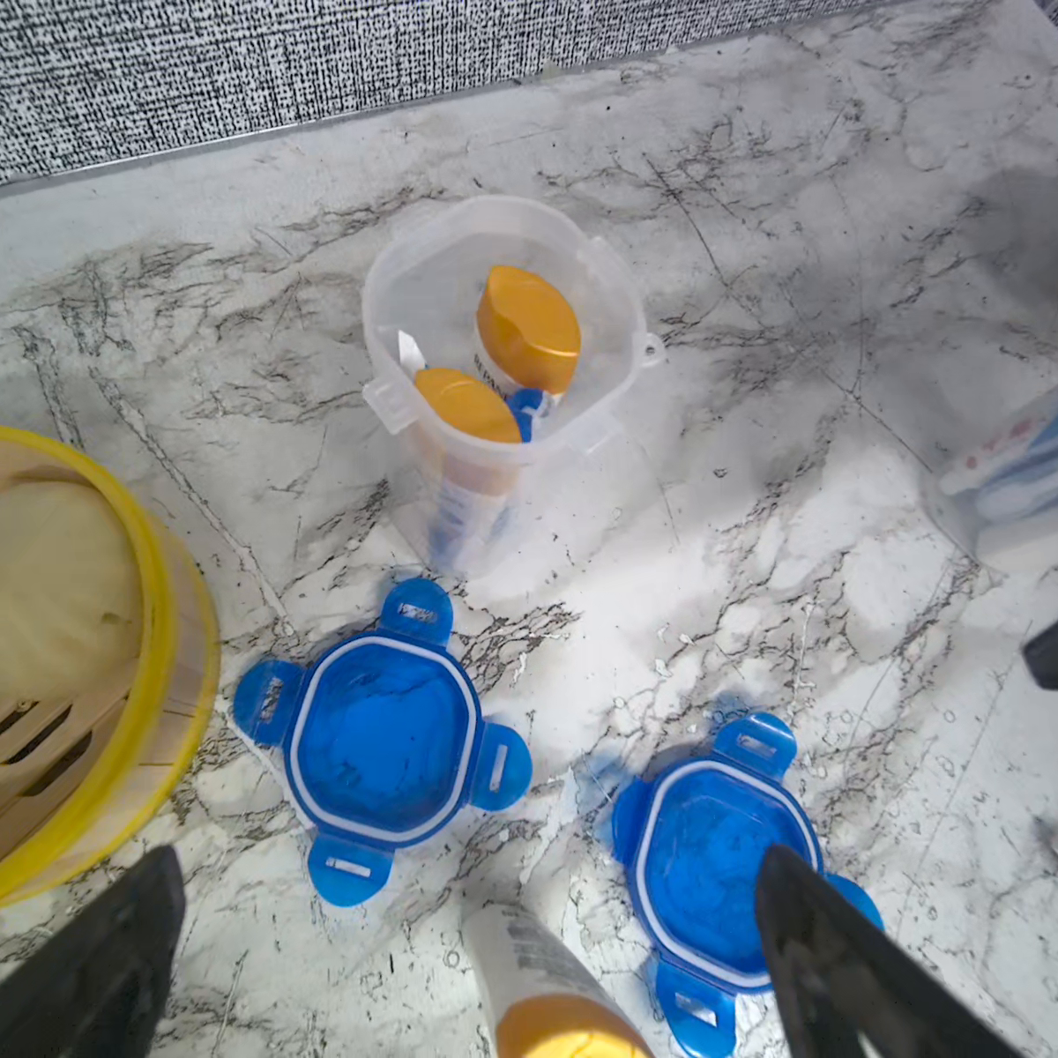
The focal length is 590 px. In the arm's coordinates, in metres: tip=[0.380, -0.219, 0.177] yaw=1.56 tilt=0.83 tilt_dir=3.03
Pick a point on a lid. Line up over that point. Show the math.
Lid: at (526, 317)
Where the gripper would land: (412, 810)
Gap right in the image ≈ 0.028 m
Gap up in the image ≈ 0.141 m
Image right, in the arm's axes = (cos(yaw), sin(yaw)) = (cos(1.56), sin(1.56)) = (0.011, 1.000)
Image up, in the arm's axes = (-sin(yaw), cos(yaw)) = (-1.000, 0.011)
Move = gap right × image right + gap up × image up = 0.028 × (0.011, 1.000) + 0.141 × (-1.000, 0.011) = (-0.141, 0.030) m
New position = tip + move = (0.380, -0.219) + (-0.141, 0.030) = (0.239, -0.189) m
Distance to move = √((-0.141)² + 0.030²) = 0.144 m
Lined up already (within 0.02 m)? 0.144 ≥ 0.02, so no
